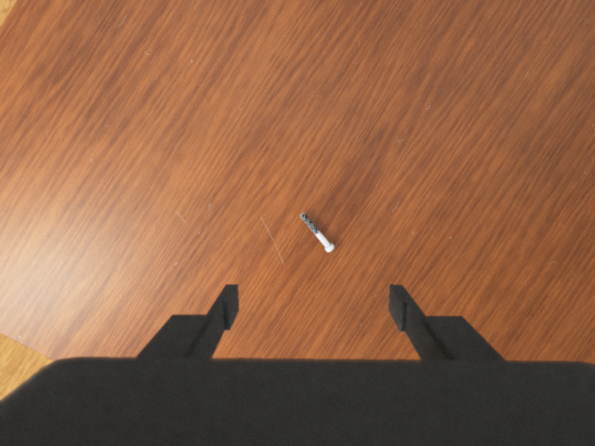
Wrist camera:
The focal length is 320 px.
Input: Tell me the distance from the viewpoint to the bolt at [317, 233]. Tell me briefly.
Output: Roughly 29.0 cm from the viewpoint.
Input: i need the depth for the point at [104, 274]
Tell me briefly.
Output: Depth: 28.5 cm.
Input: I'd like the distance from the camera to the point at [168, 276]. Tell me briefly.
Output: 29.0 cm.
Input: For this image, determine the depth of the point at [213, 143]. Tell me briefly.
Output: Estimated at 28.3 cm.
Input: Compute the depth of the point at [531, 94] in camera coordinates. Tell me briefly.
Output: 30.3 cm from the camera.
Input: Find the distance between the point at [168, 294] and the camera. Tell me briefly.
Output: Roughly 29.1 cm.
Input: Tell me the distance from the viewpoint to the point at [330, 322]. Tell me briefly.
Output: I'd estimate 30.7 cm.
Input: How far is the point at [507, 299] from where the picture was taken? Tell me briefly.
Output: About 32.1 cm.
